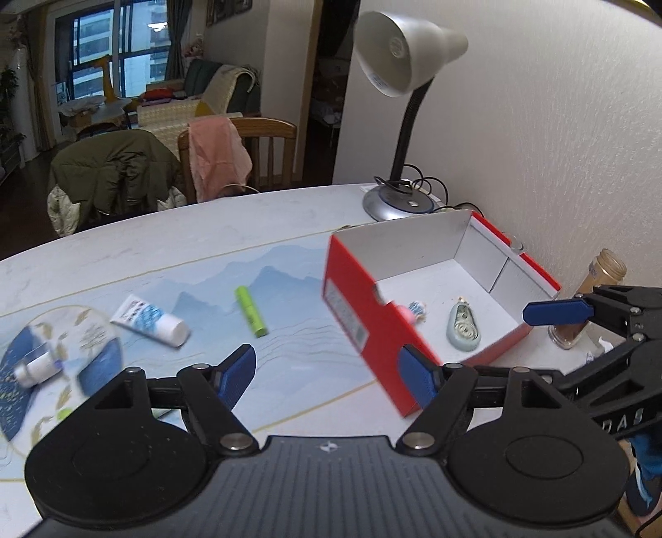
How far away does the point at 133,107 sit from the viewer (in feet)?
9.261

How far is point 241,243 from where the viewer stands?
52.3cm

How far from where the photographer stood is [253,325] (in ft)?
1.250

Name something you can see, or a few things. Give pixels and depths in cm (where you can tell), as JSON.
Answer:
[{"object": "blue mat", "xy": [289, 330], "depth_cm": 39.9}, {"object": "pale green oval gadget", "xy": [463, 327], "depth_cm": 41.4}, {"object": "small white bottle", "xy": [34, 368]}]

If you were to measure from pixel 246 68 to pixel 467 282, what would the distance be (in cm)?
202.4

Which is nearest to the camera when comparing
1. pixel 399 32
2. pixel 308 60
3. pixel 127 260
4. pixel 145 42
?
pixel 399 32

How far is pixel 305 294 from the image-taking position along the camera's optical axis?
45.4 cm

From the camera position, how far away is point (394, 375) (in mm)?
322

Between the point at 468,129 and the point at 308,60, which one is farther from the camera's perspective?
the point at 308,60

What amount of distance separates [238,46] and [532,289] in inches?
106.25

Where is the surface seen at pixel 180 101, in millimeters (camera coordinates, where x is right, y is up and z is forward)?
(-1258, 1481, 2122)

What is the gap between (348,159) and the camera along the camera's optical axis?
46.43 inches

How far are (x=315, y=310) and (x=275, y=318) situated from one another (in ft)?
0.187

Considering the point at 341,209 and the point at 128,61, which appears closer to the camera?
the point at 341,209

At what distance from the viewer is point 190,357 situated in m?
0.346

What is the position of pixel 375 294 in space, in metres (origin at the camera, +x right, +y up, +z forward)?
(0.050, -0.020, 0.324)

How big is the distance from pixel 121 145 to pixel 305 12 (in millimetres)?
1507

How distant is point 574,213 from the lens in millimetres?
494
